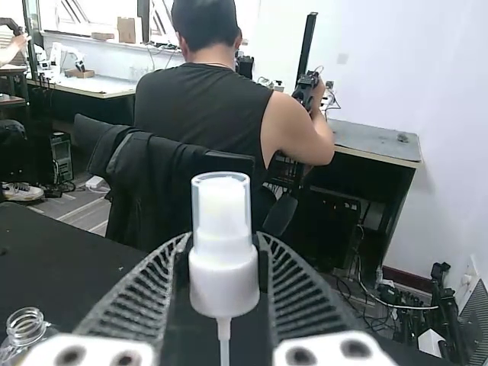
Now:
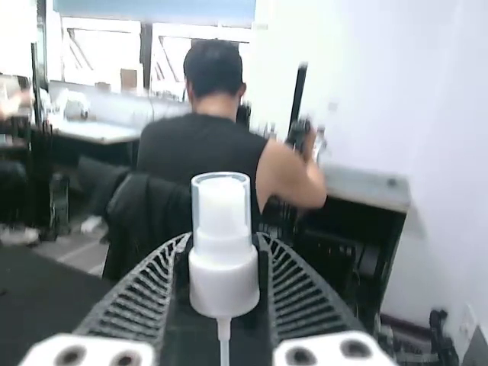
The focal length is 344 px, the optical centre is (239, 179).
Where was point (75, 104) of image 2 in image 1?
[71, 57]
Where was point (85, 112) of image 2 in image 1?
[82, 65]
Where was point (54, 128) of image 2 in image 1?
[51, 82]
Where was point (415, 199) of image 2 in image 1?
[424, 154]
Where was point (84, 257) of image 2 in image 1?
[90, 213]
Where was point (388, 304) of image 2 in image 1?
[391, 257]
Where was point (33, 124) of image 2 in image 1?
[29, 78]
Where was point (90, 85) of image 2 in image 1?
[86, 35]
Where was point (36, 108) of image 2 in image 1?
[31, 61]
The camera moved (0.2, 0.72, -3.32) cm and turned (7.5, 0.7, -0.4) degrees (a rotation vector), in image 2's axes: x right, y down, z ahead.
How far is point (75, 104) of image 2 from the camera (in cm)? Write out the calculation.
Match in image 1: (71, 57)
Lens distortion: small
Corrected for the turn = (71, 57) rotated by (-7.5, -0.7, 0.4) degrees = (73, 104)
Shift in x = 73 - 75 = -2 px, too small to triangulate
Estimated depth ~ 238.7 cm
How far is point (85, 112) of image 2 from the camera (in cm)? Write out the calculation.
Match in image 1: (82, 65)
Lens distortion: small
Corrected for the turn = (82, 65) rotated by (-7.5, -0.7, 0.4) degrees = (83, 112)
Shift in x = 83 - 85 = -2 px, too small to triangulate
Estimated depth ~ 245.1 cm
